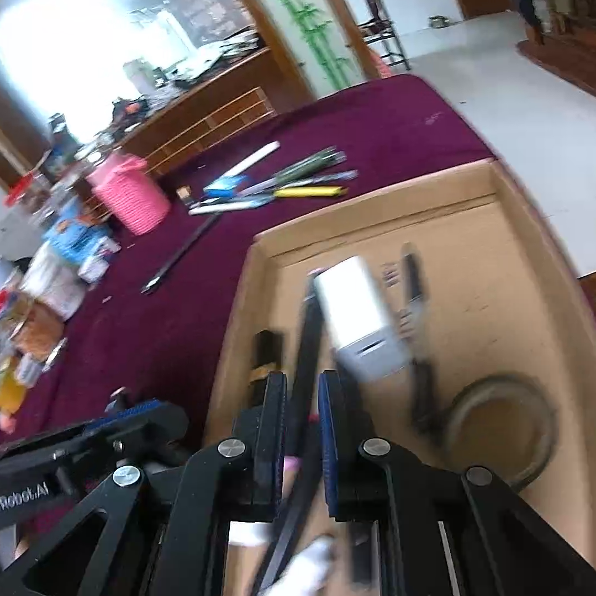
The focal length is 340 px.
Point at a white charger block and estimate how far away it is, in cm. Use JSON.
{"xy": [357, 310], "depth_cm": 17.2}
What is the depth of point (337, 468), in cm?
7.4
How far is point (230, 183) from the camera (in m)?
0.437
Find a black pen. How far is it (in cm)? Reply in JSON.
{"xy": [417, 321], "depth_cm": 20.0}
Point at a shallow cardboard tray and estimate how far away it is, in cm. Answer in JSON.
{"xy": [564, 276], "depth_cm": 12.8}
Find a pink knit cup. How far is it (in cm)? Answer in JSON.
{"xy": [130, 190], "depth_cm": 46.1}
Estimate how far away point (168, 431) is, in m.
0.147
